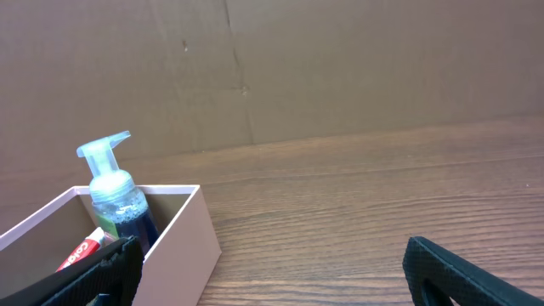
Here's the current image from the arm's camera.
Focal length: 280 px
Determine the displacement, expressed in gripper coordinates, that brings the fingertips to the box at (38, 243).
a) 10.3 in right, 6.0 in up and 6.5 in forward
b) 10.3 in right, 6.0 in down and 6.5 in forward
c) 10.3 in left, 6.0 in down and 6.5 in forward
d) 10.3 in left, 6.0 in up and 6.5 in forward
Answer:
c) 10.3 in left, 6.0 in down and 6.5 in forward
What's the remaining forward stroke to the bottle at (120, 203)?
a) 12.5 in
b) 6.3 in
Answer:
b) 6.3 in
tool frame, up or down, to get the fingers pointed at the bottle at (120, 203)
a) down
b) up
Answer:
a) down
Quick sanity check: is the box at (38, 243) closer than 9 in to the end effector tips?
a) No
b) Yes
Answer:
a) No
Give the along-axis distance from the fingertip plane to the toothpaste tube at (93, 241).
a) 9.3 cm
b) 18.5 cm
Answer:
b) 18.5 cm
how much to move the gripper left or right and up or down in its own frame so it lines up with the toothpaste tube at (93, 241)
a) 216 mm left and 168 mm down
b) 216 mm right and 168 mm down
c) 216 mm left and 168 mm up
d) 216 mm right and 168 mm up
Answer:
a) 216 mm left and 168 mm down
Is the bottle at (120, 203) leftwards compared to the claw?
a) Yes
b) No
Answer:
a) Yes
